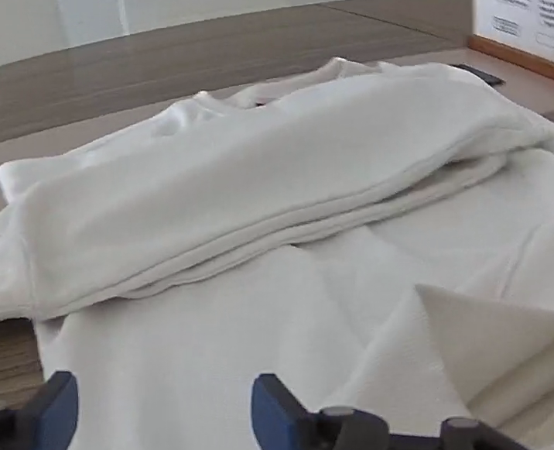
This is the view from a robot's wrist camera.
By my estimate, the spot at 473,119 is 44.1cm from the camera.
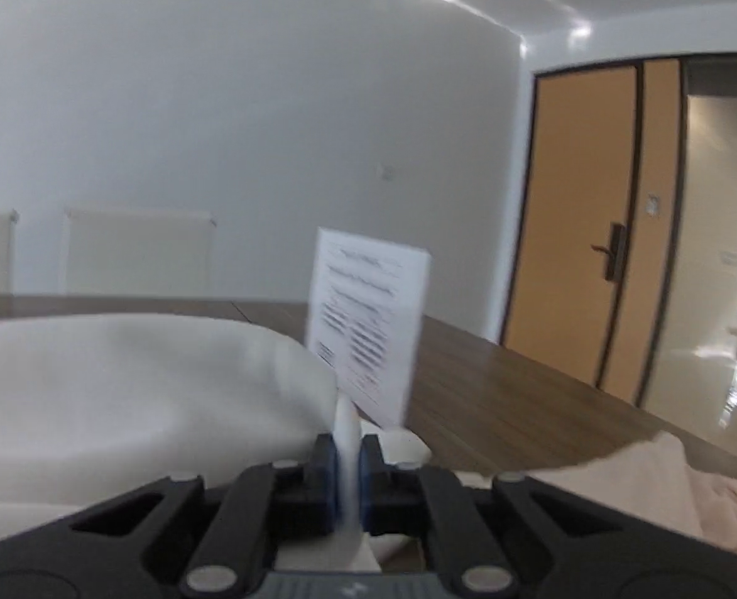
By my estimate, the spot at 321,137 is 258.5cm from the camera.
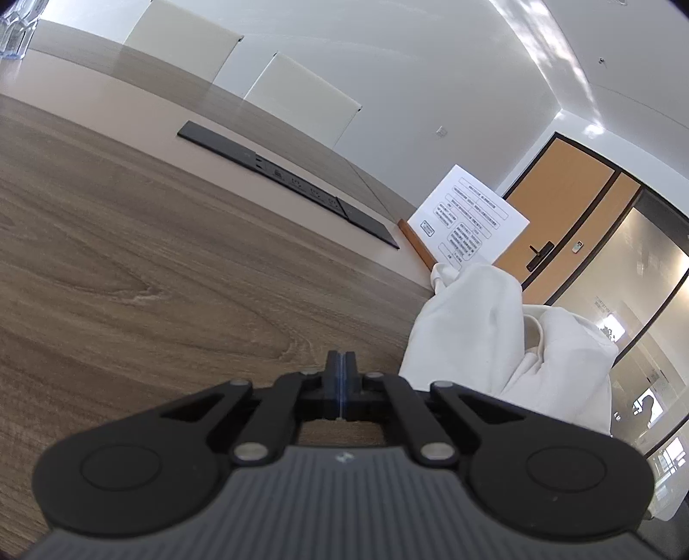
By my estimate, the spot at 358,143 is 244.3cm from the camera.
